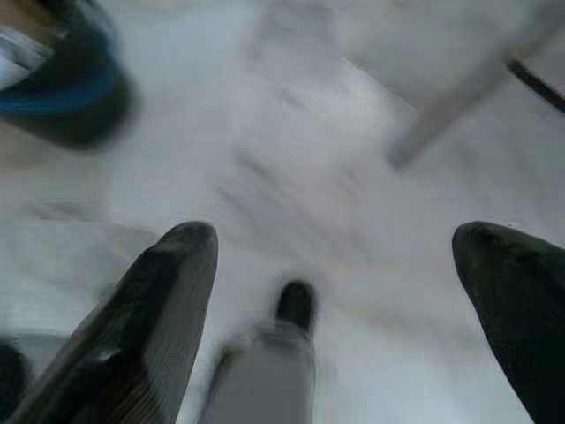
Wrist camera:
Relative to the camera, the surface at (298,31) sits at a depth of 0.79 m.
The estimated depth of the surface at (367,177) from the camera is 0.70 m.
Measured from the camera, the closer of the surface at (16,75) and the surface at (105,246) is the surface at (16,75).
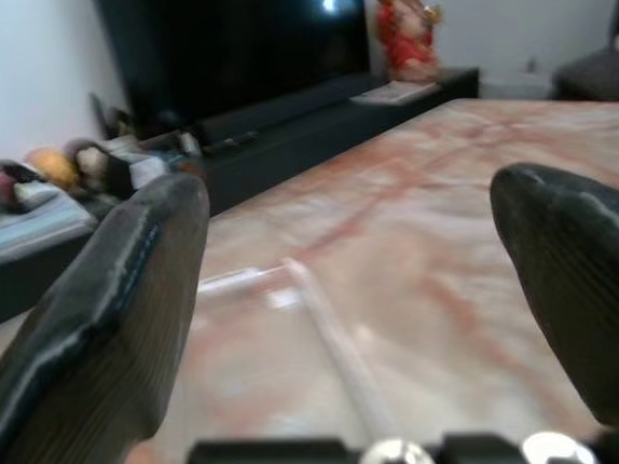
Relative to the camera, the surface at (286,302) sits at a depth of 0.31 m.
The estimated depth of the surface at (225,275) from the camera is 0.35 m.
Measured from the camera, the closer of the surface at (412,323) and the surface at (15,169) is the surface at (412,323).
